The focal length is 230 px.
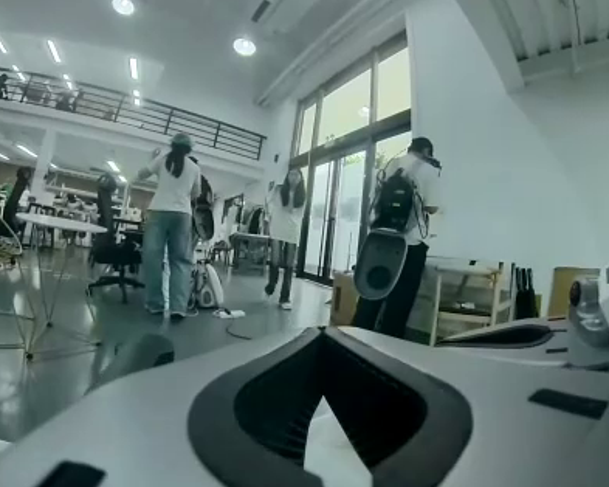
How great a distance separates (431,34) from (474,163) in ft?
6.576

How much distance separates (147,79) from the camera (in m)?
4.300

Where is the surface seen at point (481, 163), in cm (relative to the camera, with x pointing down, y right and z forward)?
(-74.4, 172.2, 184.5)

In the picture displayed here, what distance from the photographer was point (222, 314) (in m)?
1.956

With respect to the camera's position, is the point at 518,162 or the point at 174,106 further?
the point at 174,106

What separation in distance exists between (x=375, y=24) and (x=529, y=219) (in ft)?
12.768

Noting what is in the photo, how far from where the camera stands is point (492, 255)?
177.2cm

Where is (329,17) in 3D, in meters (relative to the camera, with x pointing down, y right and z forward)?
(-4.253, 0.433, 3.236)

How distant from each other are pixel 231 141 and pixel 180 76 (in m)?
2.176

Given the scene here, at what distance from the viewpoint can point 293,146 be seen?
210.49 inches

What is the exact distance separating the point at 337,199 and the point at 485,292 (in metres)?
2.903

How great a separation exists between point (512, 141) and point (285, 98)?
214.59 inches

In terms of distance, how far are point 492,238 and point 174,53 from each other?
713.7cm

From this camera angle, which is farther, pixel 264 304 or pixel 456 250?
pixel 264 304

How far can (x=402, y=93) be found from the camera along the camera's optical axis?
2950 millimetres

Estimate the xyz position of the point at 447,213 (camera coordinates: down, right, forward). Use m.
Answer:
(-0.288, 1.468, 2.155)

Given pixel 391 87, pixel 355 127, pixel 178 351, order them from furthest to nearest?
pixel 355 127
pixel 391 87
pixel 178 351

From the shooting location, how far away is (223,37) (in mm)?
3964

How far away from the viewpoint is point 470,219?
195.4cm

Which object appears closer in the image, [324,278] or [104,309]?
[104,309]

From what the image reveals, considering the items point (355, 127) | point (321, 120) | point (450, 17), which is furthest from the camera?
point (321, 120)

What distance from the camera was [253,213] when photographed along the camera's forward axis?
532.0cm

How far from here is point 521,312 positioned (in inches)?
55.31
